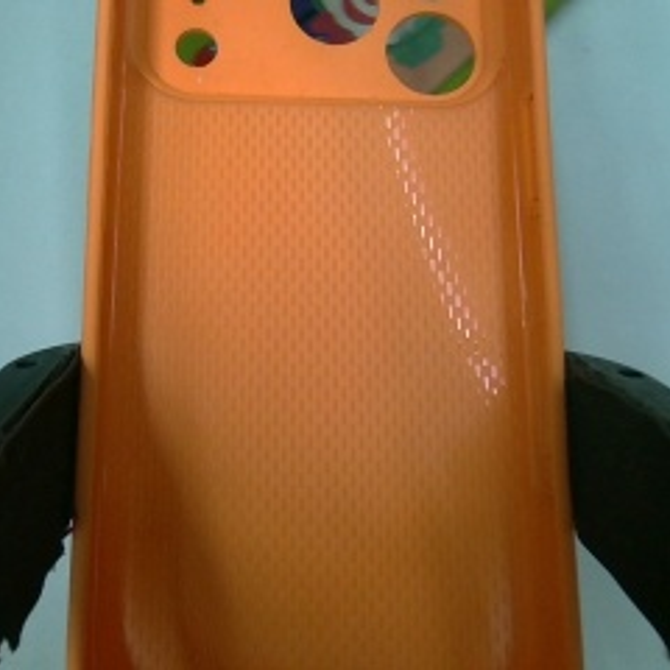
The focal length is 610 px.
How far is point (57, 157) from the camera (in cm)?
17.2
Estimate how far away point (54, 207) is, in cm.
16.9
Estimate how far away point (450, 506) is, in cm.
8.6
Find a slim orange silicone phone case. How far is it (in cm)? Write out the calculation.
Location: (325, 503)
Endpoints: (85, 334), (559, 334)
Size in the image = 559 - 85 = 474 px
Real size ~ 6.6 cm
Distance from the camera = focal length * real size / size in the image = 610 * 6.6 / 474 = 8.5 cm
